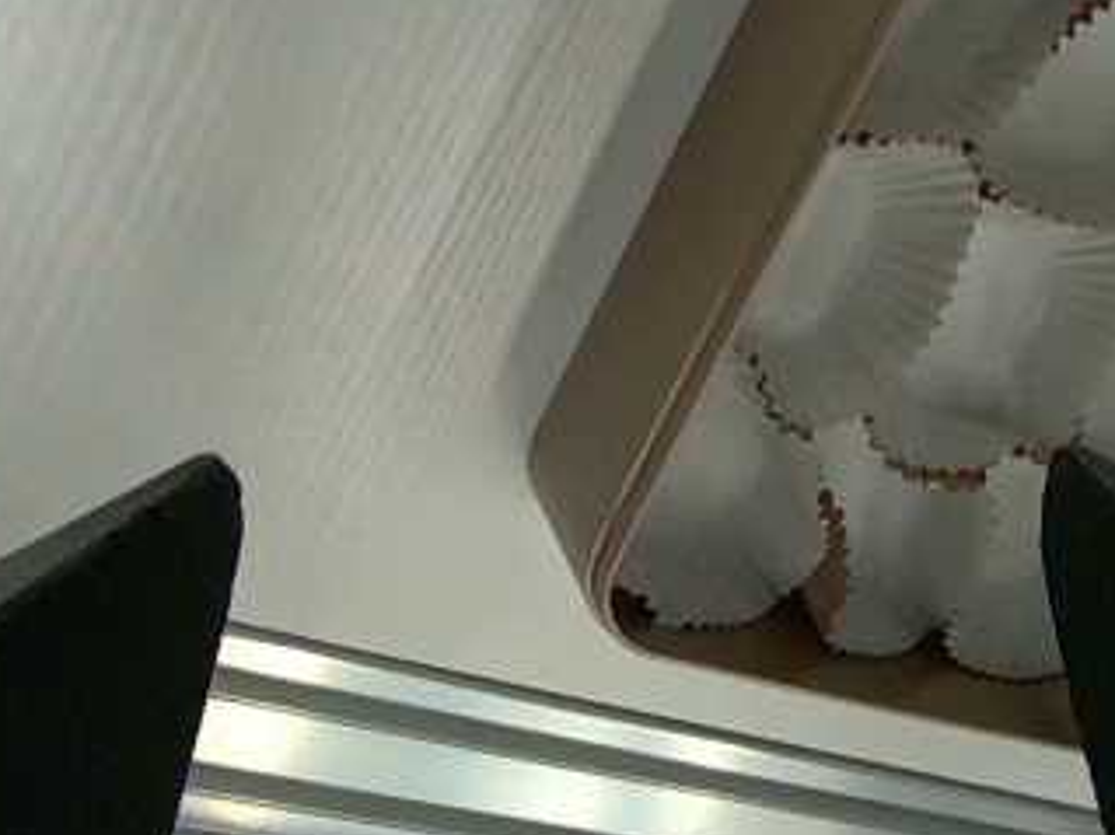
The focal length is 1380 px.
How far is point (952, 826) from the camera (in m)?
0.456
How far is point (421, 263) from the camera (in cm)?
31.7
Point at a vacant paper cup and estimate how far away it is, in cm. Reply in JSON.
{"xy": [858, 281], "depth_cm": 34.4}
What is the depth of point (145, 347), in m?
0.305
